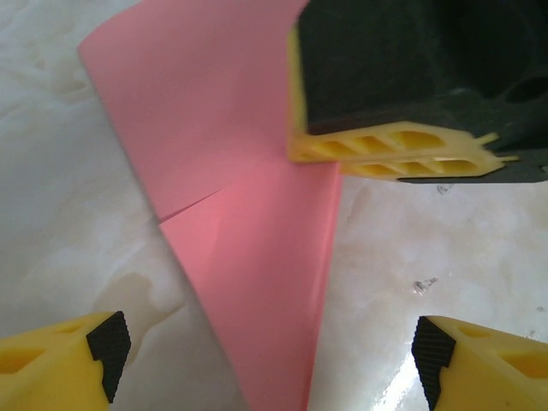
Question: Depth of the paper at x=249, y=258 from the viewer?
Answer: From the viewpoint of this photo, the paper at x=249, y=258 is 14.0 centimetres away.

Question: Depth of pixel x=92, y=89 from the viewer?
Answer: From the viewpoint of this photo, pixel x=92, y=89 is 15.6 centimetres away.

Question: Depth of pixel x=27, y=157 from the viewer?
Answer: From the viewpoint of this photo, pixel x=27, y=157 is 14.1 centimetres away.

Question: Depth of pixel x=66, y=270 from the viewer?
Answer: From the viewpoint of this photo, pixel x=66, y=270 is 13.0 centimetres away.

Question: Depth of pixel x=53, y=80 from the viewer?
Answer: From the viewpoint of this photo, pixel x=53, y=80 is 15.4 centimetres away.

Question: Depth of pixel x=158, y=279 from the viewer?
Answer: From the viewpoint of this photo, pixel x=158, y=279 is 13.4 centimetres away.

